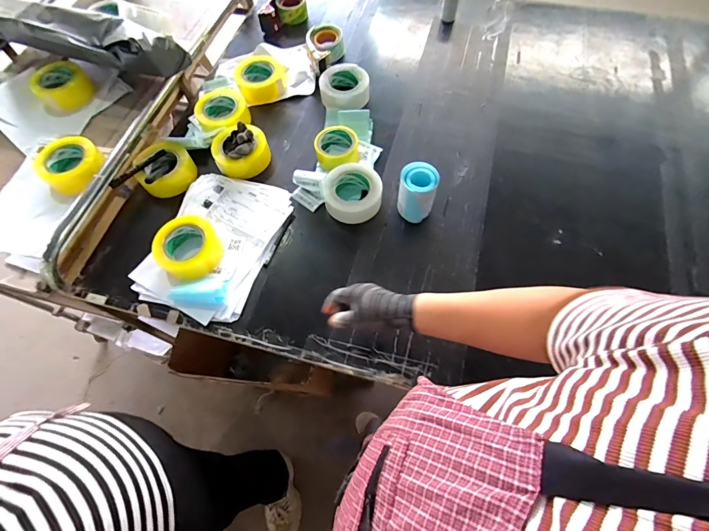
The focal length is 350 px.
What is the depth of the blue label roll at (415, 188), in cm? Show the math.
Edges: (425, 162), (407, 222)
Real size ≈ 13.2 cm
Size in pixels = √((425 − 407)² + (222 − 162)²) = 63 px
Distance from the camera = focal length × real size / size in pixels = 350 × 13.2 / 63 = 73.3 cm
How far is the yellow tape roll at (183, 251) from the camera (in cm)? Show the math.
Edges: (150, 247), (224, 247)
Real size ≈ 15.2 cm
Size in pixels = 224 − 150 = 74 px
Distance from the camera = focal length × real size / size in pixels = 350 × 15.2 / 74 = 71.9 cm
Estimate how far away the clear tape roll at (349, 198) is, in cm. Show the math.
Edges: (321, 193), (382, 193)
Real size ≈ 13.4 cm
Size in pixels = 382 − 321 = 61 px
Distance from the camera = focal length × real size / size in pixels = 350 × 13.4 / 61 = 76.9 cm
